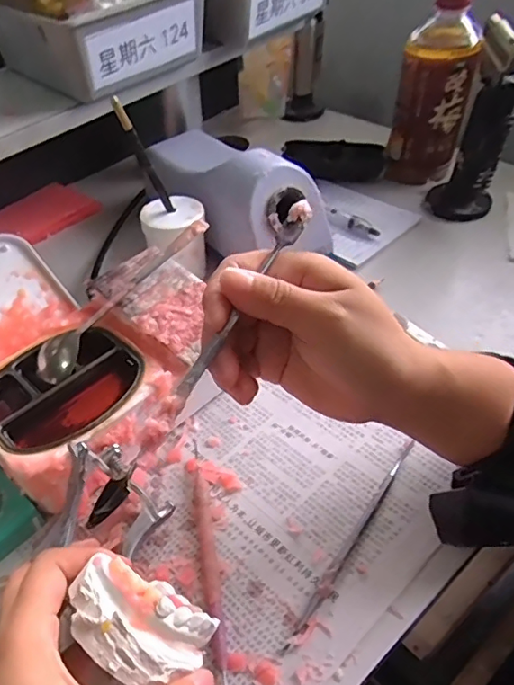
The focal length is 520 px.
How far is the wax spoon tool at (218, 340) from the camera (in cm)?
25.1
